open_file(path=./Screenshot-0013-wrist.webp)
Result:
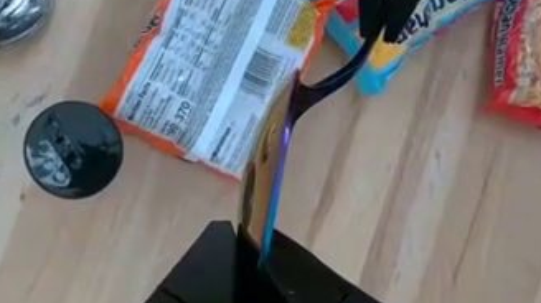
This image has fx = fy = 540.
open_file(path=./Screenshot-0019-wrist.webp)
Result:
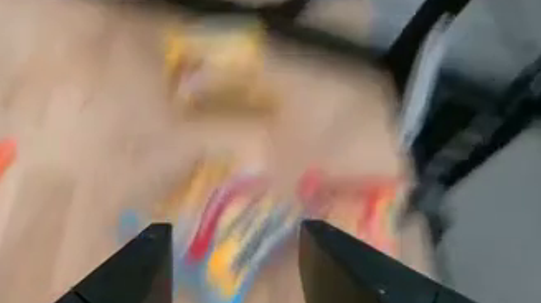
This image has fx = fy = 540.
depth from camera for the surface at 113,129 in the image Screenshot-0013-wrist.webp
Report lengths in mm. 232 mm
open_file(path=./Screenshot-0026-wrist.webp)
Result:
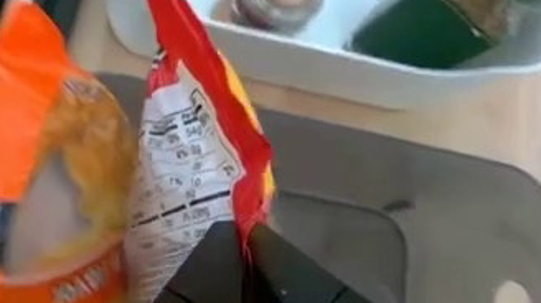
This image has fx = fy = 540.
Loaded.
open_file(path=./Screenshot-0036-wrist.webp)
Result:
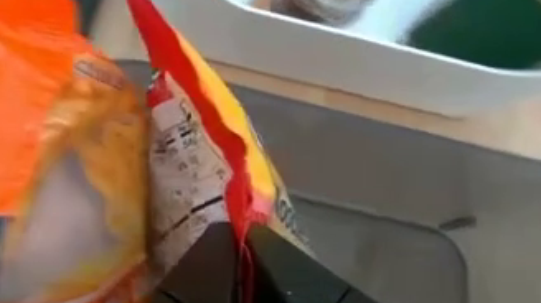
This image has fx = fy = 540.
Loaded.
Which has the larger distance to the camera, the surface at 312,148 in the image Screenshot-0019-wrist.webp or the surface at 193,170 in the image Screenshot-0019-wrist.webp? The surface at 312,148 in the image Screenshot-0019-wrist.webp
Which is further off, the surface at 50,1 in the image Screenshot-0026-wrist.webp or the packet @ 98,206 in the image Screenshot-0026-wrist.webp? The surface at 50,1 in the image Screenshot-0026-wrist.webp
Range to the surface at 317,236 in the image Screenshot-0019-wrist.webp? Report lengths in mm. 99 mm
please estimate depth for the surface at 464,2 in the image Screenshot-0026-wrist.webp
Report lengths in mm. 225 mm
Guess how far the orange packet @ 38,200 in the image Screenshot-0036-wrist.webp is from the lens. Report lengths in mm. 92 mm
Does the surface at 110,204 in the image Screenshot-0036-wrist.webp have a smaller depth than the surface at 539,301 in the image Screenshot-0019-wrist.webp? Yes
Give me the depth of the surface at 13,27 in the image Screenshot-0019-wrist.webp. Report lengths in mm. 539 mm
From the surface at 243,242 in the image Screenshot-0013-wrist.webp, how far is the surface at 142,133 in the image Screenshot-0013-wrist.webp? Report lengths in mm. 245 mm
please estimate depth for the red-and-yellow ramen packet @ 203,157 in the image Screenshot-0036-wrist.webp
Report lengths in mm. 115 mm
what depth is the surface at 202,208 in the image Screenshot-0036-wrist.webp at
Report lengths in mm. 114 mm
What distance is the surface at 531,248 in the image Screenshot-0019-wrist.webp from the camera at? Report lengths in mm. 2046 mm
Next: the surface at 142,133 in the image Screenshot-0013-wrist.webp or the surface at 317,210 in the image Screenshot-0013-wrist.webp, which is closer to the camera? The surface at 142,133 in the image Screenshot-0013-wrist.webp
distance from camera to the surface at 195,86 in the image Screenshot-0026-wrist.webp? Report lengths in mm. 114 mm
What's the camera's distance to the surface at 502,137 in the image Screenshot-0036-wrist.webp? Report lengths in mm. 280 mm
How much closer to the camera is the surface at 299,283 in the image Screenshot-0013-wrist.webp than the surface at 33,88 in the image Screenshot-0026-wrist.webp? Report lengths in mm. 33 mm
